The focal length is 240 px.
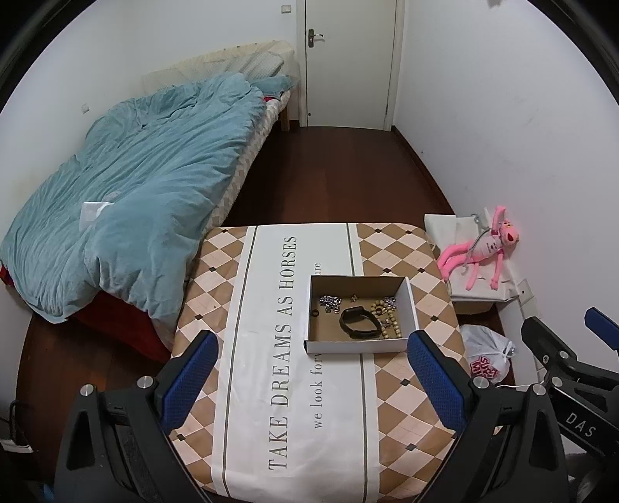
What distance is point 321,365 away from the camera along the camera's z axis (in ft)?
1.217

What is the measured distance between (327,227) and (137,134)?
1.376 meters

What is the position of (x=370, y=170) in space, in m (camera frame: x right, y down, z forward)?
(0.436, -0.581, 1.611)

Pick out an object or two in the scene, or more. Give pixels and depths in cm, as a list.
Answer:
- box (360, 345): 34.4 cm

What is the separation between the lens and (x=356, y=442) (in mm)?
280

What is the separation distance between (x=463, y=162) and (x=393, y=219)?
0.534 m

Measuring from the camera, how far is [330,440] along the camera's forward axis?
28.4cm

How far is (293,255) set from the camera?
52.9 cm

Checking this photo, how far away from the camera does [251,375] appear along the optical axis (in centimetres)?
35.6

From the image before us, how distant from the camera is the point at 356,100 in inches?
76.27

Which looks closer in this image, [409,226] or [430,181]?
[409,226]

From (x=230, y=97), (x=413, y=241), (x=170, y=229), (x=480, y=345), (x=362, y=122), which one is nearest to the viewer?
(x=170, y=229)

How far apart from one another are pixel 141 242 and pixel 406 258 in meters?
0.572

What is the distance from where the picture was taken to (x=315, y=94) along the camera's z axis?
191.5 cm

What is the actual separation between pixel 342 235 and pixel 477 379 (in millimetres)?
512

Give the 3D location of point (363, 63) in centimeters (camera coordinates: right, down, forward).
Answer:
(47.8, -171.7, 162.8)

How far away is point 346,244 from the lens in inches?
21.69

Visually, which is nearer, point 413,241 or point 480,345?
point 413,241
